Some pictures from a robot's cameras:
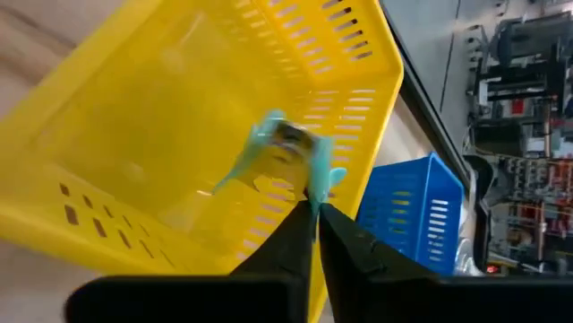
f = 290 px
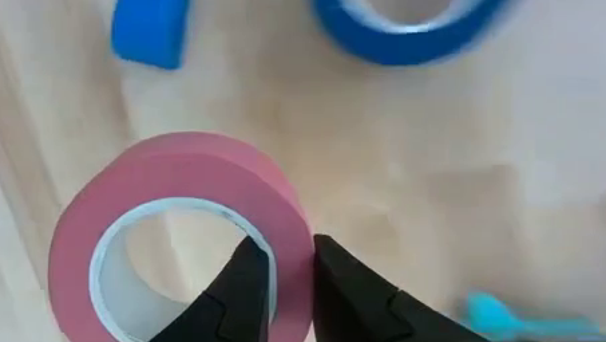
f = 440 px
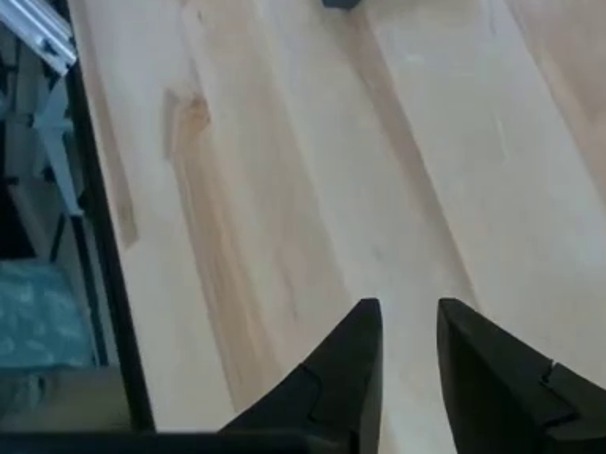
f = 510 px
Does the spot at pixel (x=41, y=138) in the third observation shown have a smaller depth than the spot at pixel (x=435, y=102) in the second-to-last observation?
no
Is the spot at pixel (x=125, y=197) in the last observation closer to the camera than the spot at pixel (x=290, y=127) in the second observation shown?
no
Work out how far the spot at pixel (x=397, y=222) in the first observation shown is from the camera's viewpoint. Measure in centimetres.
22.3 cm
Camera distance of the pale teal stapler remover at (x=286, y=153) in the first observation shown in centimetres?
10.9 cm
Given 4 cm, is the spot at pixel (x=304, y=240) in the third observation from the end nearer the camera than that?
no
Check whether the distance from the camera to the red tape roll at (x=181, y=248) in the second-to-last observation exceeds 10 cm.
yes
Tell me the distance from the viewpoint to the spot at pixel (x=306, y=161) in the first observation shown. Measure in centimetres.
10.5 cm
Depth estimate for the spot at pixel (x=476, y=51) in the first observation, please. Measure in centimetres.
297.1 cm
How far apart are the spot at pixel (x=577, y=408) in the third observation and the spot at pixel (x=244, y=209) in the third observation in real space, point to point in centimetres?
17.7 cm
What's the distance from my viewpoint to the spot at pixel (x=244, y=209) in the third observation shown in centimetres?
22.3 cm
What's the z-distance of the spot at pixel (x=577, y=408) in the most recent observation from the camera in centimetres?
5.8 cm
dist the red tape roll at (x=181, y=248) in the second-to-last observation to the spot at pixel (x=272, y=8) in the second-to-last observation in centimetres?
10.9 cm
